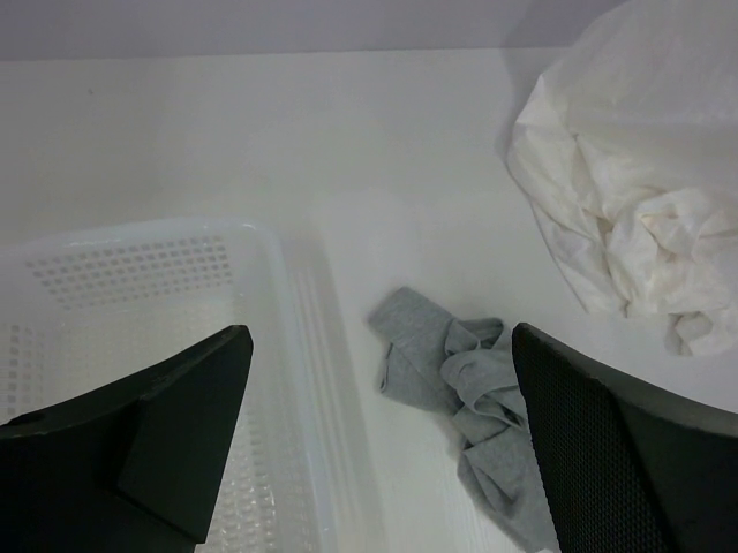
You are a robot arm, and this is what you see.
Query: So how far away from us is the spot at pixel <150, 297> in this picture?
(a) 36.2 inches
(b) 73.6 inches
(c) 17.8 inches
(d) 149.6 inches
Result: c
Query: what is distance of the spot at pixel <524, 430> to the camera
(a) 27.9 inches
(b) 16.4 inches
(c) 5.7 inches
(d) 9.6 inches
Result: b
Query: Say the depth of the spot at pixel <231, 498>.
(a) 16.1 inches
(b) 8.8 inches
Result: a
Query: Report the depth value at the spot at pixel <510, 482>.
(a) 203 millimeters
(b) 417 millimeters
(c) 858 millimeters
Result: b
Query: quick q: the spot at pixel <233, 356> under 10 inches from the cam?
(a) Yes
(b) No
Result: a
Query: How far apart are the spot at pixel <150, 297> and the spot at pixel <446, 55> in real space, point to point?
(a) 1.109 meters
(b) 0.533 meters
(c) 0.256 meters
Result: b
